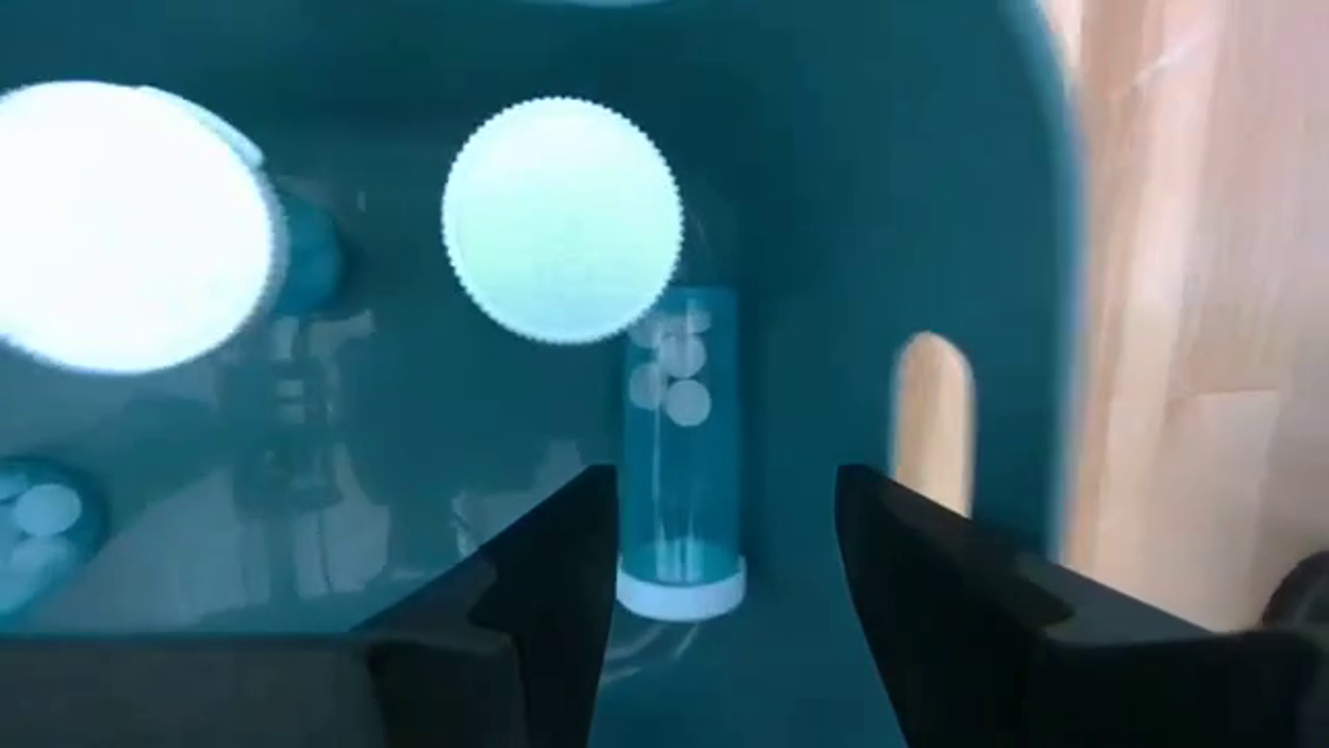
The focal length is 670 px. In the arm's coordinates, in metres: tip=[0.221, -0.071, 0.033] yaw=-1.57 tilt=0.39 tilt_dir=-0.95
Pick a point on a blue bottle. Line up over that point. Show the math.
Blue bottle: at (680, 562)
Spot straight below the gripper: (707, 480)
Error right in the picture ~ -0.006 m
Error up in the picture ~ -0.014 m
Picture right, in the arm's axes = (cos(yaw), sin(yaw)) = (cos(-1.57), sin(-1.57)) = (0.001, -1.000)
Picture up, in the arm's axes = (-sin(yaw), cos(yaw)) = (1.000, 0.001)
Move = error right * picture right + error up * picture up = -0.006 * (0.001, -1.000) + (-0.014) * (1.000, 0.001) = (-0.014, 0.006) m
Target = tip + move = (0.221, -0.071) + (-0.014, 0.006) = (0.207, -0.065) m
Length of the move = sqrt((-0.014)**2 + 0.006**2) = 0.015 m
Already lined up (within 0.02 m)? 0.015 < 0.02, so yes
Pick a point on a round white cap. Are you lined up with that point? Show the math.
Round white cap: at (140, 225)
Spot straight below the gripper: (707, 480)
Error right in the picture ~ -0.070 m
Error up in the picture ~ 0.039 m
Picture right, in the arm's axes = (cos(yaw), sin(yaw)) = (cos(-1.57), sin(-1.57)) = (0.001, -1.000)
Picture up, in the arm's axes = (-sin(yaw), cos(yaw)) = (1.000, 0.001)
Move = error right * picture right + error up * picture up = -0.070 * (0.001, -1.000) + 0.039 * (1.000, 0.001) = (0.039, 0.070) m
Target = tip + move = (0.221, -0.071) + (0.039, 0.070) = (0.260, -0.001) m
Length of the move = sqrt(0.039**2 + 0.070**2) = 0.080 m
Lined up (within 0.02 m)? 0.080 >= 0.02, so no
